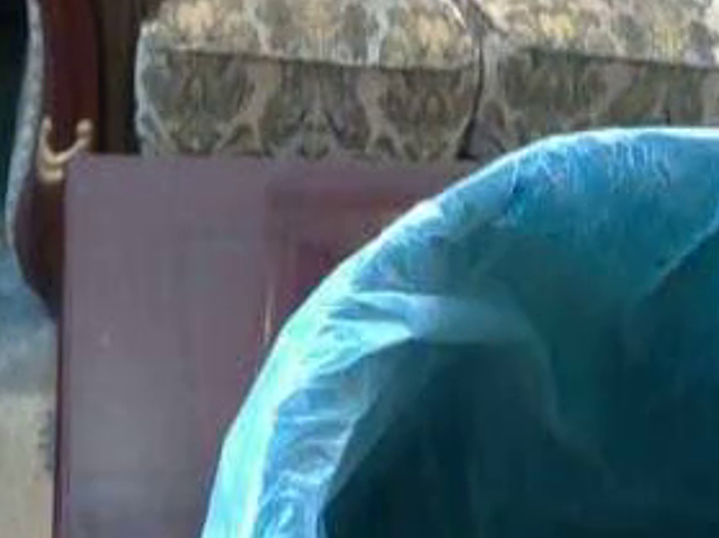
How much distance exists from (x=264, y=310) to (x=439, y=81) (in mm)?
643

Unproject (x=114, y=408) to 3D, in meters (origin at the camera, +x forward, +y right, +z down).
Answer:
(0.608, -0.184, 0.078)

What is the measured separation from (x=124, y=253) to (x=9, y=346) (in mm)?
641

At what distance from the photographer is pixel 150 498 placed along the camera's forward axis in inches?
22.09

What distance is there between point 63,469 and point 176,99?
0.697 metres

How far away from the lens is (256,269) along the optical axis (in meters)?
0.746

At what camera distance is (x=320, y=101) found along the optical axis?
1.234 meters

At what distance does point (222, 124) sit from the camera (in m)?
1.215

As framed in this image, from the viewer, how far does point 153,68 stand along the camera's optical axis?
1173 mm

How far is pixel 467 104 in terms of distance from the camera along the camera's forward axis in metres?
1.312

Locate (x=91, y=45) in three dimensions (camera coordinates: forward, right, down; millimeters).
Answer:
(1158, -381, -243)

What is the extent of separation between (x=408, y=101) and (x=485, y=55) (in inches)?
5.06

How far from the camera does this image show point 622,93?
1.352 meters

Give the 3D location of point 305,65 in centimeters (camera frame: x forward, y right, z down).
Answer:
(120.8, -8.0, -21.8)

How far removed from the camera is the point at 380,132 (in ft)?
4.192

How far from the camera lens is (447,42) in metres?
1.285

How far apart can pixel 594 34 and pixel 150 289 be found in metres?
0.861
